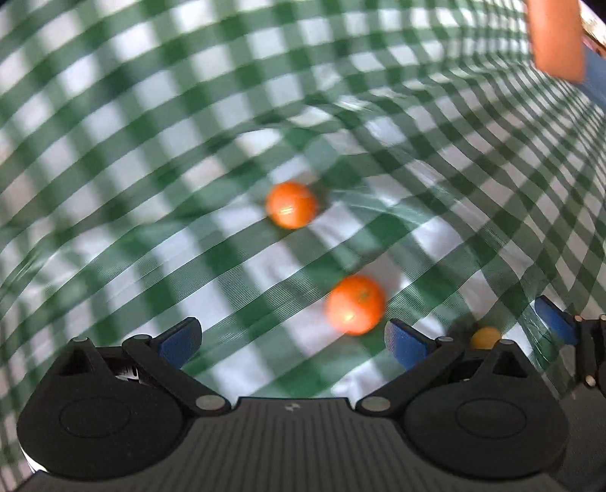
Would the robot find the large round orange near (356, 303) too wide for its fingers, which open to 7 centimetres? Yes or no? No
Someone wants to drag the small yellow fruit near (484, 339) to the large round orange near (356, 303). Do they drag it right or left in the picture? Left
